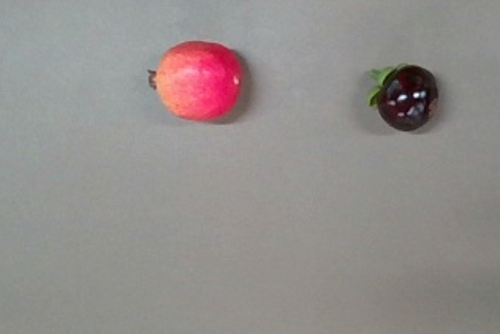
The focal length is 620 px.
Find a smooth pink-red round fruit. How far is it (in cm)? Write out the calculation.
Location: (196, 76)
Edges: (151, 80), (241, 80)
Size in the image = 241 - 151 = 90 px
True size ≈ 8.4 cm
Distance = focal length × true size / size in the image = 620 × 8.4 / 90 = 57.9 cm
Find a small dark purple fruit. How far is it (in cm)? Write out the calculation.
Location: (405, 95)
Edges: (369, 98), (437, 98)
Size in the image = 437 - 369 = 68 px
True size ≈ 6.4 cm
Distance = focal length × true size / size in the image = 620 × 6.4 / 68 = 58.4 cm
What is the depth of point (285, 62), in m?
0.612
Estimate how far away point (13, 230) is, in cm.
65.5
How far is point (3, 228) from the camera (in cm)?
65.5
